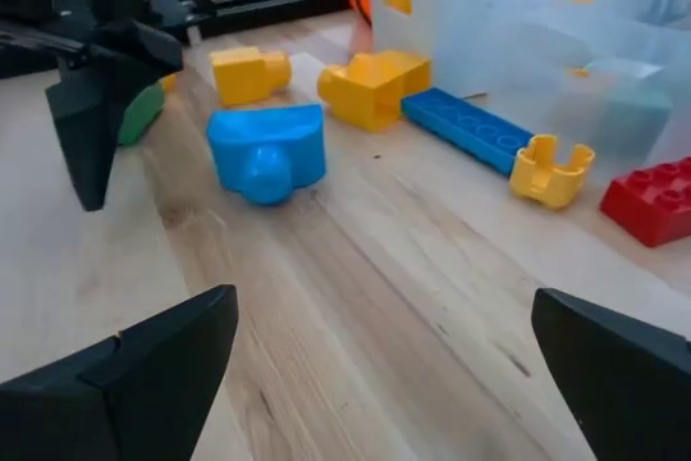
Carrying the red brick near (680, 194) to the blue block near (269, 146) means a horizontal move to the left in the frame.
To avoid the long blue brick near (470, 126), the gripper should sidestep left.
